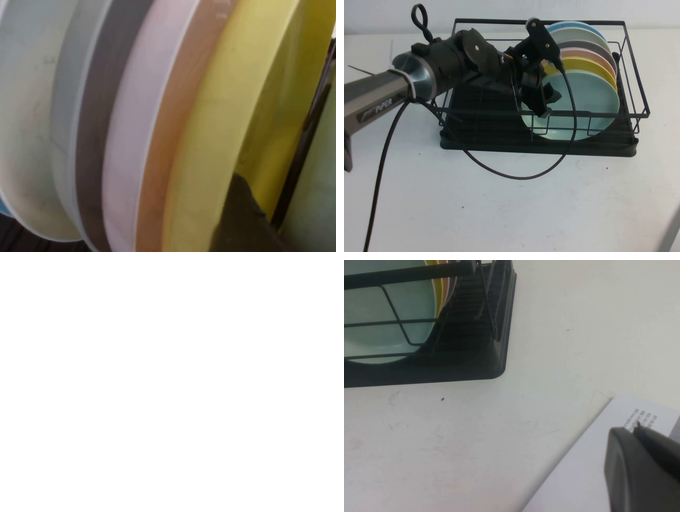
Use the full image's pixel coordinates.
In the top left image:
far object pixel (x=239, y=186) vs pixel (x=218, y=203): Pixel (x=239, y=186).
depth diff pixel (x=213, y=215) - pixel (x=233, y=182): -2 cm.
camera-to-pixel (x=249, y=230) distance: 7 cm.
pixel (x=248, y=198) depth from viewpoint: 9 cm.
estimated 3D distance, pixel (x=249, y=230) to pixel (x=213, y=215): 1 cm.
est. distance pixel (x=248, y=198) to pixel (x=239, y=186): 1 cm.
